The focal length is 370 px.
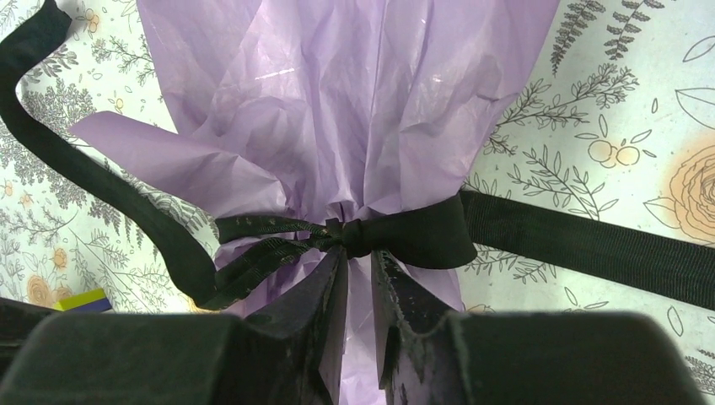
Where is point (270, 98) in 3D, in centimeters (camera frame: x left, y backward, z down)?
(4.5, -18.0, -5.4)

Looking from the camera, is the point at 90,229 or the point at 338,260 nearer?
the point at 338,260

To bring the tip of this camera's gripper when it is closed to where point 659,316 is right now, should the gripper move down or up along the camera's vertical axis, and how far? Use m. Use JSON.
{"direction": "down", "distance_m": 0.029}

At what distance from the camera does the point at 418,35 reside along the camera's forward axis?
0.133m

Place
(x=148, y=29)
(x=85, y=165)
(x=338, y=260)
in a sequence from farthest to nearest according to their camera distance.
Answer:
(x=85, y=165), (x=148, y=29), (x=338, y=260)

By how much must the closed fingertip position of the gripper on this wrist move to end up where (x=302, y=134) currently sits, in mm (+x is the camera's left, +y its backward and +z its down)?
(27, -26, -53)

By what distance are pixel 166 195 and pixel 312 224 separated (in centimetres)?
16.2

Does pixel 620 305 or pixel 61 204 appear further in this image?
pixel 61 204

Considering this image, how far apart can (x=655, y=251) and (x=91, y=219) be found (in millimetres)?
379

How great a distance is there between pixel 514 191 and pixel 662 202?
58 millimetres

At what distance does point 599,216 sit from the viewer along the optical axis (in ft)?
0.525

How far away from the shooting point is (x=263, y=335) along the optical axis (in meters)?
0.041

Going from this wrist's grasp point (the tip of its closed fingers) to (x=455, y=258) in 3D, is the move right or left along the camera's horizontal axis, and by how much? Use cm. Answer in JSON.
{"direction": "right", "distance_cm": 3.9}

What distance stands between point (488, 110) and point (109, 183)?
28.7 centimetres

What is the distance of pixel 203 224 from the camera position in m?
0.252

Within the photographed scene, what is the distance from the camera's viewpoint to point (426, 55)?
132 mm

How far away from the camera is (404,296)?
0.090 metres

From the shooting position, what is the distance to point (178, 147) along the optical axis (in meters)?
0.148

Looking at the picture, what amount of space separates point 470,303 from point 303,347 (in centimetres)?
14.5

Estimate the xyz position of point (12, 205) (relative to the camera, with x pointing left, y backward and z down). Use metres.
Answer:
(0.333, -0.344, -0.001)

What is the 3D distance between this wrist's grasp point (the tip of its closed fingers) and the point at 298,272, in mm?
39

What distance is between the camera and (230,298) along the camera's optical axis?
15.6 cm

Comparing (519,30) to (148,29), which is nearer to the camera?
(519,30)

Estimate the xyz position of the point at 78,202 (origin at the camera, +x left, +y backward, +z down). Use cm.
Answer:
(23.8, -30.4, -0.4)

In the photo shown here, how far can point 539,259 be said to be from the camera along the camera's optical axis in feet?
0.561

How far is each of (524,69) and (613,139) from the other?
0.184ft

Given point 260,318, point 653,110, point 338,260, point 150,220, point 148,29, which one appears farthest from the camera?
point 150,220
